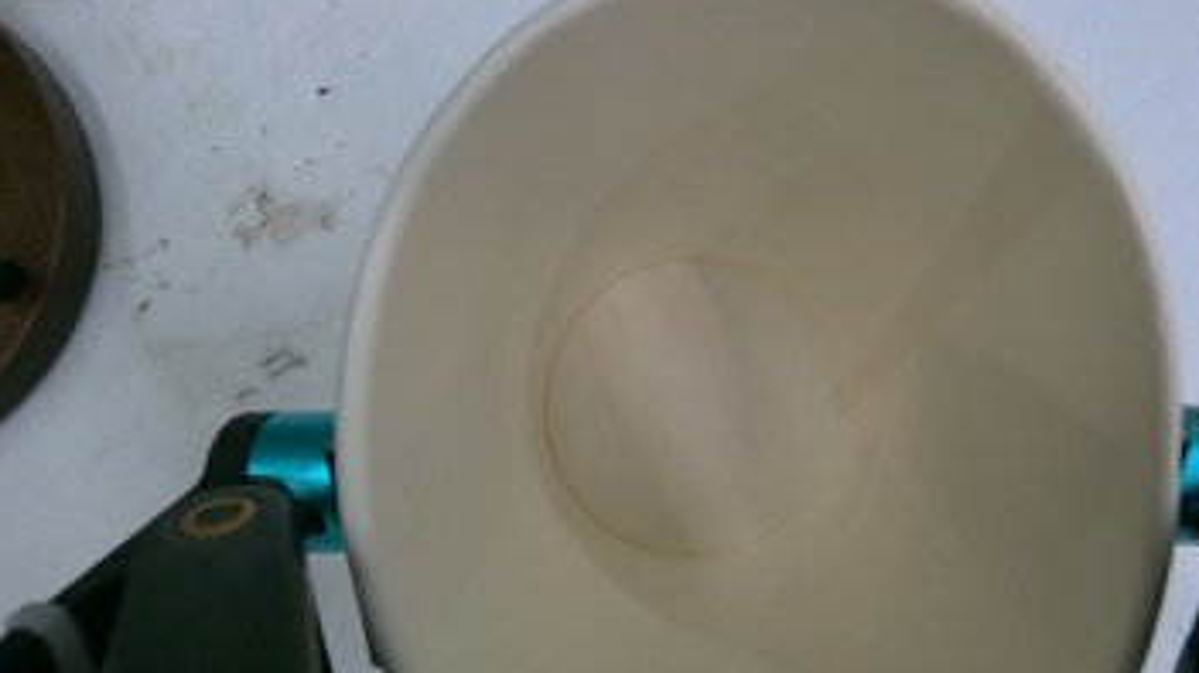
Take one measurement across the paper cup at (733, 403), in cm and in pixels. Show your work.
Actual size ≈ 7.6 cm
Endpoints: (343, 403), (1173, 403)
Apparent size = 1173 - 343 = 830 px
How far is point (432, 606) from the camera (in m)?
0.066
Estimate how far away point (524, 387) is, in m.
0.095
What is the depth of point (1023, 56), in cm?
6.6
